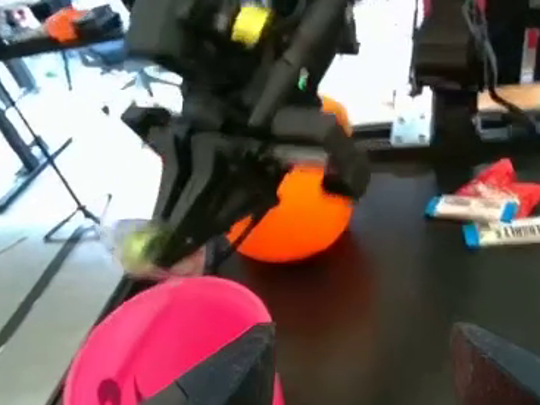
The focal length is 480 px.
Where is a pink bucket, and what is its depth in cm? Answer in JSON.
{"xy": [168, 329], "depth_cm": 39.1}
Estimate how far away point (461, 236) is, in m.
0.509
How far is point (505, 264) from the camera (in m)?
0.470
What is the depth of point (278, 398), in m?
0.352
